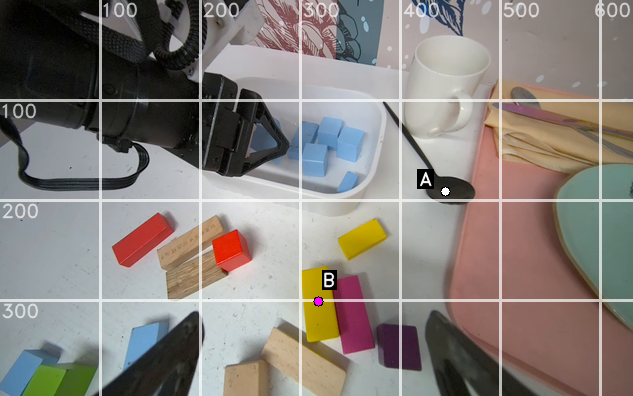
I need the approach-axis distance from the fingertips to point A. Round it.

18 cm.

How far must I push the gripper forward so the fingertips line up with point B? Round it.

8 cm.

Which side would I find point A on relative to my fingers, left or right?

Right.

